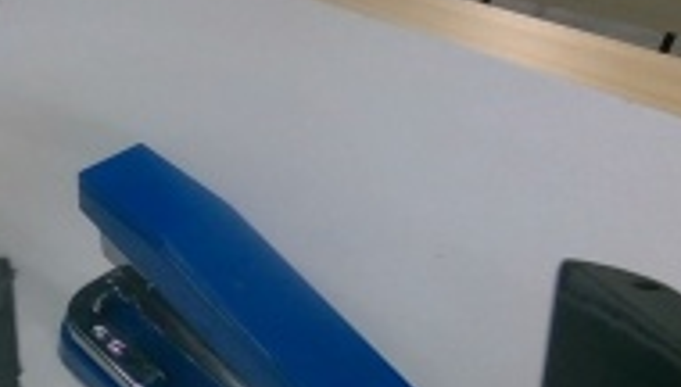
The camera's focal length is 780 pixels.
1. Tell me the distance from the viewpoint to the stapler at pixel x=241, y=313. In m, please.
0.178 m
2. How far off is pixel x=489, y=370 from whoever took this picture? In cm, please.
23.2 cm
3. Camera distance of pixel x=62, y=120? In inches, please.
13.5 in
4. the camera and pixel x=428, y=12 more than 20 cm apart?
Yep
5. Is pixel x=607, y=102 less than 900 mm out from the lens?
Yep
